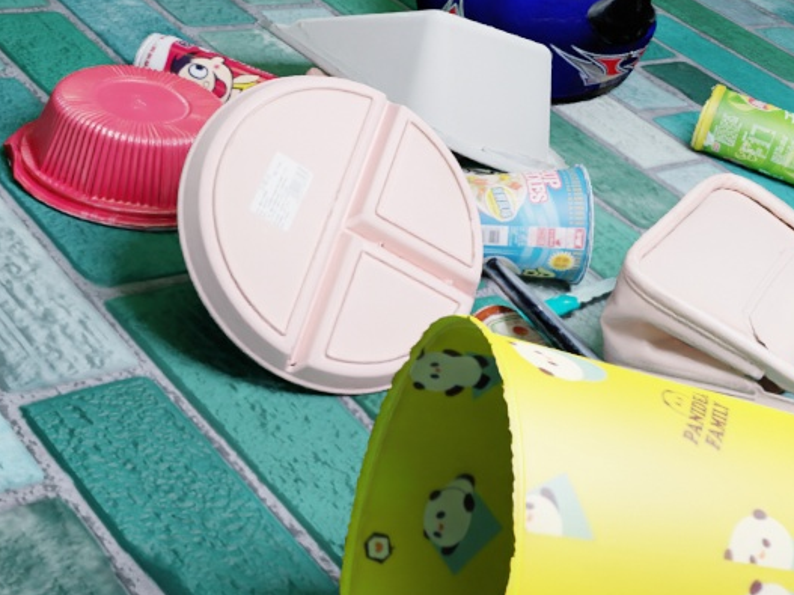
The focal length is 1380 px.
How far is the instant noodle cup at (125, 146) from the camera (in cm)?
108.8
